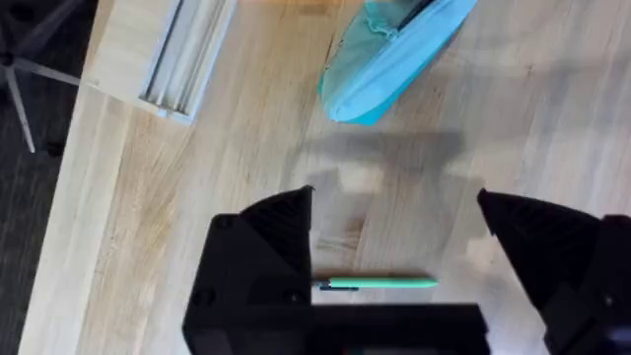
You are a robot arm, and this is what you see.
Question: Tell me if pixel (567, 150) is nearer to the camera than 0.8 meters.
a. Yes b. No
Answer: a

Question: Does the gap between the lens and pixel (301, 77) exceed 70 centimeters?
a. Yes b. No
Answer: b

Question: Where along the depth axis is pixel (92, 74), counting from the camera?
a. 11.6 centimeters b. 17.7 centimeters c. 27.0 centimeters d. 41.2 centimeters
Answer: d

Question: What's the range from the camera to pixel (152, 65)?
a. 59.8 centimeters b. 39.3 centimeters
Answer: b

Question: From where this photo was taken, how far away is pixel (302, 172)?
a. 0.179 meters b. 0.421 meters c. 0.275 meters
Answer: b

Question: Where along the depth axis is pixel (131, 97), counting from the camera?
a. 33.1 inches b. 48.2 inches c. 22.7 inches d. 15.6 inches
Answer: d

